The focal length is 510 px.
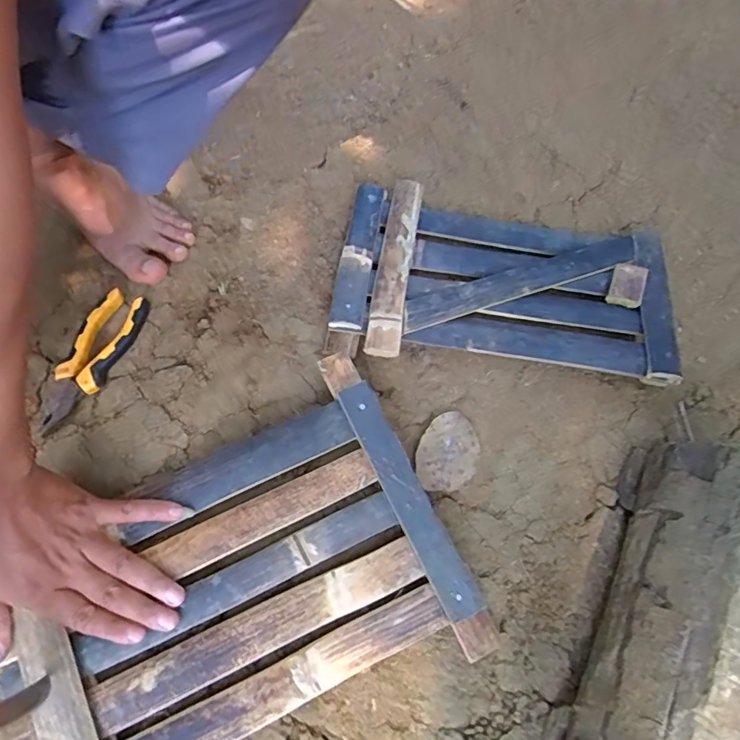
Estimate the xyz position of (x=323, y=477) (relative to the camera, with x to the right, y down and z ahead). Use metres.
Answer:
(-0.041, 0.093, 0.444)

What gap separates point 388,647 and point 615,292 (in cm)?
41.5

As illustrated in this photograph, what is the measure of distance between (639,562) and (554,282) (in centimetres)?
28.0

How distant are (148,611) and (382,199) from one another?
47.7 centimetres

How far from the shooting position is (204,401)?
1.612 ft

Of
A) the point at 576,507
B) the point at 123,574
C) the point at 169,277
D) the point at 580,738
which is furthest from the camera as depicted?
the point at 169,277

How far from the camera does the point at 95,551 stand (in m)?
0.39

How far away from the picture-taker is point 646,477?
17.65 inches

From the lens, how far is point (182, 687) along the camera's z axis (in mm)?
383

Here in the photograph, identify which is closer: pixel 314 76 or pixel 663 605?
pixel 663 605

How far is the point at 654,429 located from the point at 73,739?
557 millimetres

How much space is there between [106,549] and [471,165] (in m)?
0.60

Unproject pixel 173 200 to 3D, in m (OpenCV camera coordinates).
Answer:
(-0.238, -0.205, 0.621)

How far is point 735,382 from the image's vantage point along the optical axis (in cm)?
54.4

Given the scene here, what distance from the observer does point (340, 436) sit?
0.45 m

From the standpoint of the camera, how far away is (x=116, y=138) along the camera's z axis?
0.43m

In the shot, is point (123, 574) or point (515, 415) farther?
point (515, 415)

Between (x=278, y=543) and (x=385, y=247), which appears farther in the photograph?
(x=385, y=247)

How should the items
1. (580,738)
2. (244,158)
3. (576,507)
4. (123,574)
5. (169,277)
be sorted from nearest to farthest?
1. (580,738)
2. (123,574)
3. (576,507)
4. (169,277)
5. (244,158)

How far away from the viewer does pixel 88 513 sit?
0.40 meters

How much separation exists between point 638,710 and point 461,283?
1.275 ft

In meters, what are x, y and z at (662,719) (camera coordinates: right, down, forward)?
(0.186, 0.223, 0.328)

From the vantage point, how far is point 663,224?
2.190 feet
